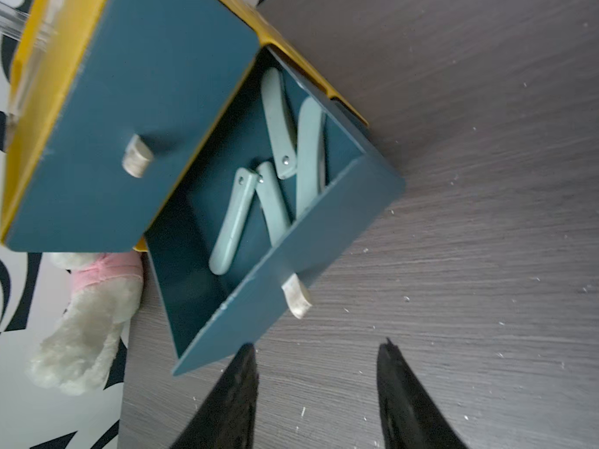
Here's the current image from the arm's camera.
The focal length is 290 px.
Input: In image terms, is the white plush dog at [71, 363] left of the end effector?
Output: yes
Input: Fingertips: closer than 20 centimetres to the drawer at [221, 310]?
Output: yes
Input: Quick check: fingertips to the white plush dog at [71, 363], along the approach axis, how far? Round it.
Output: 17 centimetres
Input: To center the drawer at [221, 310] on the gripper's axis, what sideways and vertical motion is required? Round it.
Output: left: 6 centimetres; down: 4 centimetres
